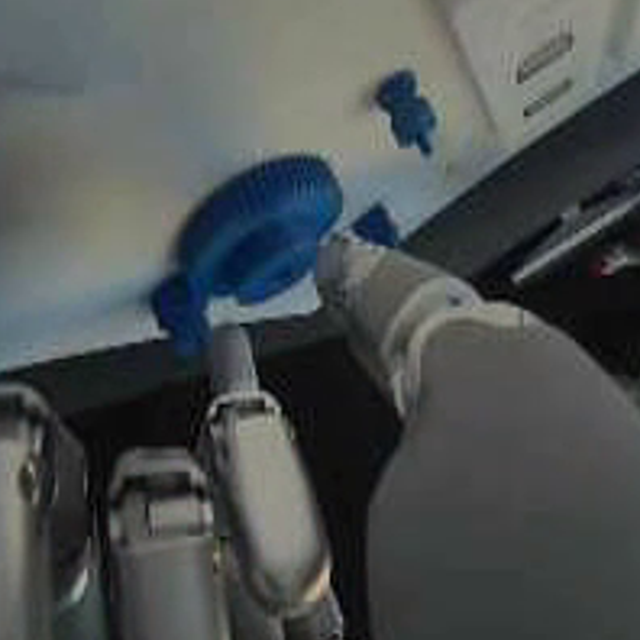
farther from camera (point (17, 143) vs point (208, 263)) = Point (208, 263)
sensor-to-point (573, 231) distance = 1376mm
camera depth of point (17, 350) = 135mm
